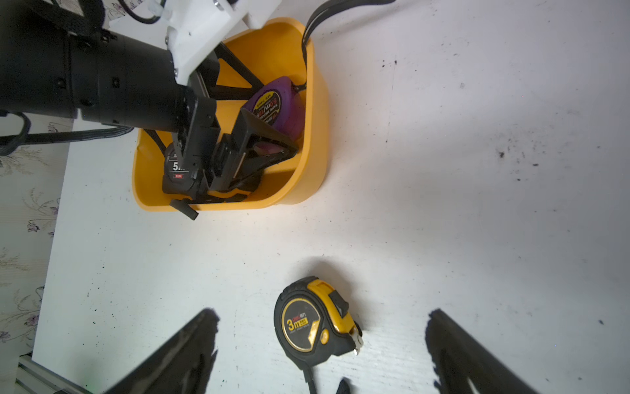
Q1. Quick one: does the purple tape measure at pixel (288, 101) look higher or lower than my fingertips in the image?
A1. Higher.

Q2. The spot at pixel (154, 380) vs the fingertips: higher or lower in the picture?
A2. Lower.

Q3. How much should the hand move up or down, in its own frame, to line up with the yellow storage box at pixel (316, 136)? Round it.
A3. Up: 0.05 m.

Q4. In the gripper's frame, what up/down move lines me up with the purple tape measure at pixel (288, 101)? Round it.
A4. Up: 0.07 m.

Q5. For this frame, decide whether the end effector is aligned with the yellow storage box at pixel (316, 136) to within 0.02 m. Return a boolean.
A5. False

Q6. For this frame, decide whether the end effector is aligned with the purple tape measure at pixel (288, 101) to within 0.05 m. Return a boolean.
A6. False

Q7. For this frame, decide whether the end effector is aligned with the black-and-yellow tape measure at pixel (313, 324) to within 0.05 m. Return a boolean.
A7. False

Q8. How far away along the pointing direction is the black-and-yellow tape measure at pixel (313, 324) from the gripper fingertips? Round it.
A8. 0.05 m.

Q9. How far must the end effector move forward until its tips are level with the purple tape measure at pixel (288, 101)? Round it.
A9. 0.17 m.

